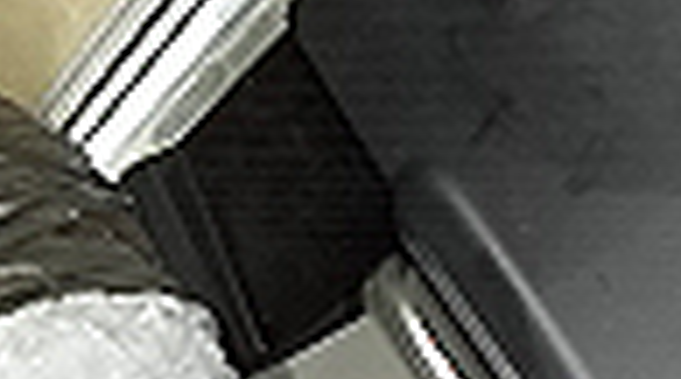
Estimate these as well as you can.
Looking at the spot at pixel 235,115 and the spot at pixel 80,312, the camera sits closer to the spot at pixel 80,312.
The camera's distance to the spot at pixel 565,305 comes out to thirty-nine centimetres.
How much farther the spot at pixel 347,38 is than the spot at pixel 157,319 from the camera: nineteen centimetres.
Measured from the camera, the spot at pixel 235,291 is fifty-four centimetres away.
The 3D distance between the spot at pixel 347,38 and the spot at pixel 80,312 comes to twenty-nine centimetres.
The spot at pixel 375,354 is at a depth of thirty-four centimetres.
